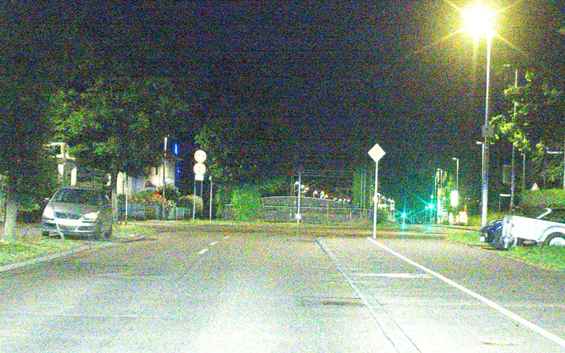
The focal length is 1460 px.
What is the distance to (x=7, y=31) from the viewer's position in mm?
31050

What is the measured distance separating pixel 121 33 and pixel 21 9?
16087mm

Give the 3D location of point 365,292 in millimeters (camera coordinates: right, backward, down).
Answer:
(1238, -21684, 1719)

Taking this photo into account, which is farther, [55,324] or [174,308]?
[174,308]

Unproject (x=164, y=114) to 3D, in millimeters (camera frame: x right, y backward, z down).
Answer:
(-3949, -48842, -2056)

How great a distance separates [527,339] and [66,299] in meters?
6.49

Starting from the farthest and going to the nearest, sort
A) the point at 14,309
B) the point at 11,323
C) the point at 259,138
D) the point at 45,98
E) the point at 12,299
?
1. the point at 259,138
2. the point at 45,98
3. the point at 12,299
4. the point at 14,309
5. the point at 11,323

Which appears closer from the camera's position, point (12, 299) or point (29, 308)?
point (29, 308)

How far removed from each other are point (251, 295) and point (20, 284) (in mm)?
3438

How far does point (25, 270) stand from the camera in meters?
24.6

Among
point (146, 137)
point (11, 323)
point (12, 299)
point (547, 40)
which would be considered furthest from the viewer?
point (547, 40)

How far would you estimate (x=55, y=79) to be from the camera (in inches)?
1155

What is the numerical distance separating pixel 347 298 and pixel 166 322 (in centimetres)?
505

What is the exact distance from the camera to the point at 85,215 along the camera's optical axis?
132 feet

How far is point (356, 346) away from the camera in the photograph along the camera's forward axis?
46.9 ft

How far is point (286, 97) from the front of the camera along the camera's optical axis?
253 ft

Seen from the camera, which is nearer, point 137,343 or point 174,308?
point 137,343

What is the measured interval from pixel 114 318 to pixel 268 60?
61125 millimetres

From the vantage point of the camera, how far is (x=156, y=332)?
15.0 meters

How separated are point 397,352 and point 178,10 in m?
45.3

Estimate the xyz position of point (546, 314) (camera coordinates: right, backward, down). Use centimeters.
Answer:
(330, -1816, 171)

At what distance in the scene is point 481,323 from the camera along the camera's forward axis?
55.0ft

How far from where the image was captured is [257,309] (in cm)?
1819
